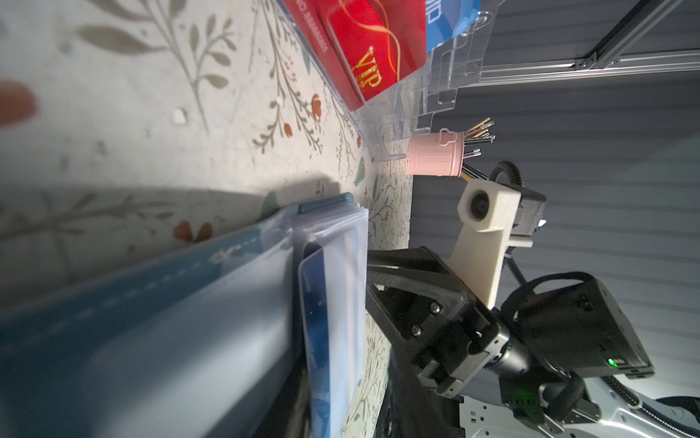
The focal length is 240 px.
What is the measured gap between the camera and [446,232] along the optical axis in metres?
0.763

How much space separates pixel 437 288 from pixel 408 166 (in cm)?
44.1

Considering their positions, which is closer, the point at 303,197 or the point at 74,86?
the point at 74,86

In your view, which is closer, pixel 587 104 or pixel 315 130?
pixel 315 130

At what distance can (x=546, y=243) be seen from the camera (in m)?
0.689

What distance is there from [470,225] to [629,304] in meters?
0.801

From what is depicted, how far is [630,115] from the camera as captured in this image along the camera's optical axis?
63.0 cm

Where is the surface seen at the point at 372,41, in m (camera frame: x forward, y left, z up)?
(0.121, -0.011, 0.082)

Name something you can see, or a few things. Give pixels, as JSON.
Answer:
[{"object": "holder", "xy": [113, 303]}]

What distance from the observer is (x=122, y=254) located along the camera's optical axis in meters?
0.051

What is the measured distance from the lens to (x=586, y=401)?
0.773ft

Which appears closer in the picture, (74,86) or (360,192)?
(74,86)

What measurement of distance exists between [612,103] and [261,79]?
936mm

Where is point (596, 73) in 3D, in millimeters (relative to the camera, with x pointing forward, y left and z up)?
(644, -647, 357)

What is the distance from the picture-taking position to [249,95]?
3.18 inches

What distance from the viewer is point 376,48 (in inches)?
4.98

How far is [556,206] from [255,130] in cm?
84.9

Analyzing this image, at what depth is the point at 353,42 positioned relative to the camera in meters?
0.117
